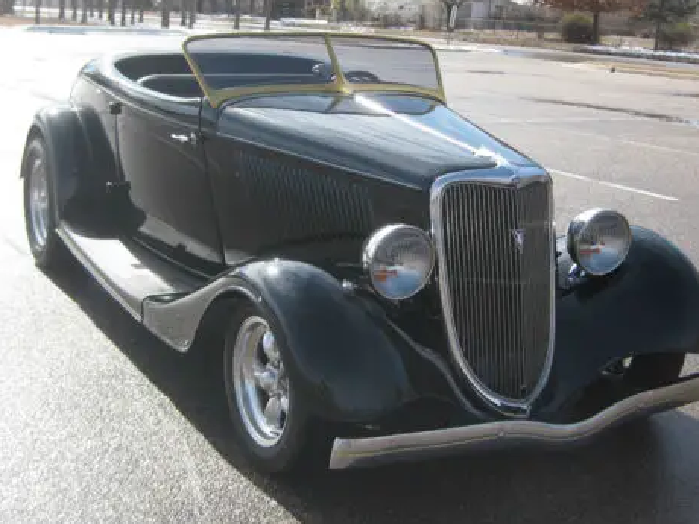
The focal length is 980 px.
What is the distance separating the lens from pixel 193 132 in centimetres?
481

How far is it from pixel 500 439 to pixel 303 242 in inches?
52.1

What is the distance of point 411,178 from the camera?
3723mm

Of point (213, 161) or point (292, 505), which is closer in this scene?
point (292, 505)

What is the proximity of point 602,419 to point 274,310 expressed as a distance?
124 cm

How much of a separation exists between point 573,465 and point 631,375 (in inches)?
19.9

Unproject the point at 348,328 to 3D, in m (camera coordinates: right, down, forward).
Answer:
(0.00, 0.23, 3.44)

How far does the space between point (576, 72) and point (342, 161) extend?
2965 cm

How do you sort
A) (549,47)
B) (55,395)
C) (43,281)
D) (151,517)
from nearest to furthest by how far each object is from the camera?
(151,517)
(55,395)
(43,281)
(549,47)

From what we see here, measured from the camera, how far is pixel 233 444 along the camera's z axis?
13.0 ft

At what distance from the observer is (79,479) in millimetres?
3647

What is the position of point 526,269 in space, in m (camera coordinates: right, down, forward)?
(0.68, 0.03, 3.76)

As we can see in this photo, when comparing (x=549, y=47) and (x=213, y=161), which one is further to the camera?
(x=549, y=47)

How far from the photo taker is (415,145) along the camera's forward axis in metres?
4.05

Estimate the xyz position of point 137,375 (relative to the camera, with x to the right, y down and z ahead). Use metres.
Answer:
(-1.00, 0.54, 4.65)

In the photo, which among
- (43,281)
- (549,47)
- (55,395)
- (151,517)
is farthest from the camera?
(549,47)

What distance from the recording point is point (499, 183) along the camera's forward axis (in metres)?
3.70

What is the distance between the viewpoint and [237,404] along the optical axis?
12.6 ft

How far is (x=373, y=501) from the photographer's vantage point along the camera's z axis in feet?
11.7

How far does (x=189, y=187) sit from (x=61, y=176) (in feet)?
4.16

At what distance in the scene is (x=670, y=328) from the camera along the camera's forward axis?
403 cm

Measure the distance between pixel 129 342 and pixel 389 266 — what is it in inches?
81.2

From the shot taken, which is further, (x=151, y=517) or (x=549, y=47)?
(x=549, y=47)
